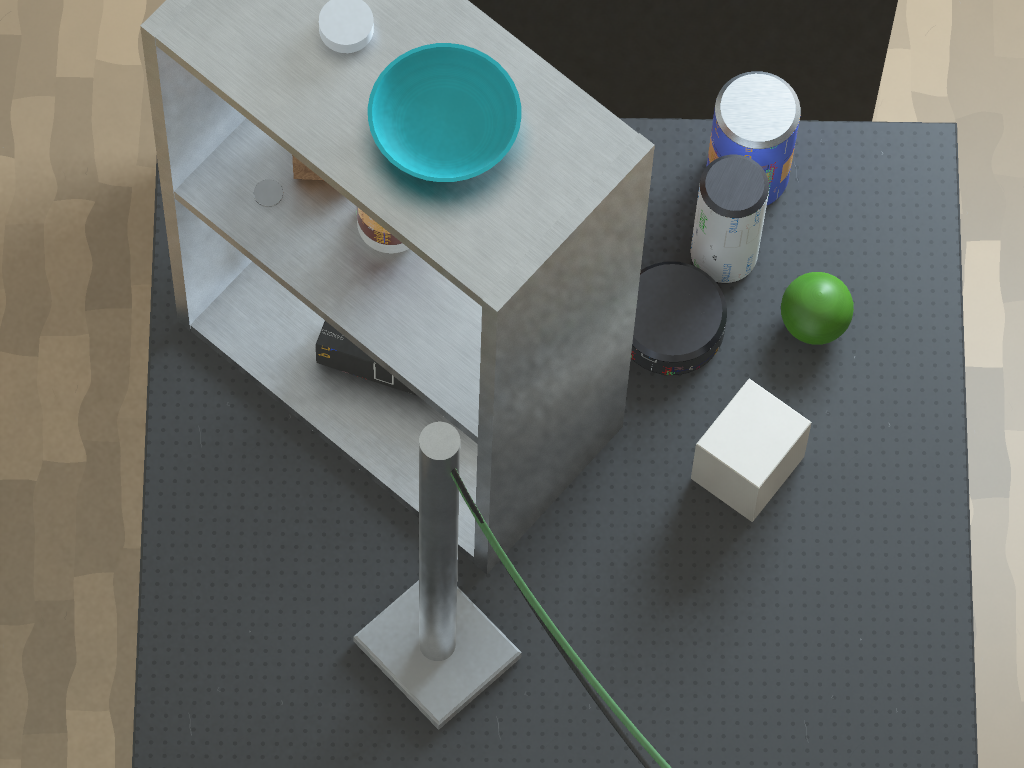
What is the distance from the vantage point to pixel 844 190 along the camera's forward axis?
3.60 meters

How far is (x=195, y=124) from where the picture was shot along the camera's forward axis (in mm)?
3239

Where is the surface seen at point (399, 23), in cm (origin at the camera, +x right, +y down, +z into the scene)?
(-7.6, -24.4, 306.9)

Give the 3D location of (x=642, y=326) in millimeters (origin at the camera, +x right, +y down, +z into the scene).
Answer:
(101, -45, 3510)

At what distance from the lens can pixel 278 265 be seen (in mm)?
3274

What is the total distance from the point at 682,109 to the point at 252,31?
1.41 meters

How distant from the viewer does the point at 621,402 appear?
3458 mm

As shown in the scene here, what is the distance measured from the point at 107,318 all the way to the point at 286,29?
1477 millimetres

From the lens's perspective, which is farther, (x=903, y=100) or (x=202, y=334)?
(x=903, y=100)

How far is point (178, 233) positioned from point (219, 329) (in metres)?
0.18

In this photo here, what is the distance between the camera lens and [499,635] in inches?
135.20

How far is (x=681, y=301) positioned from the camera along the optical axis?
3518mm

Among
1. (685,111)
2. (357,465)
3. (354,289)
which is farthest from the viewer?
(685,111)

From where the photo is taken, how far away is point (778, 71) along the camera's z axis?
4.36 metres

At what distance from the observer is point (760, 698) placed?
11.269 ft

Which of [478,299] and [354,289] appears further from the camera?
[354,289]

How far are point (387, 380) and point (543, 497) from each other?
0.514 ft
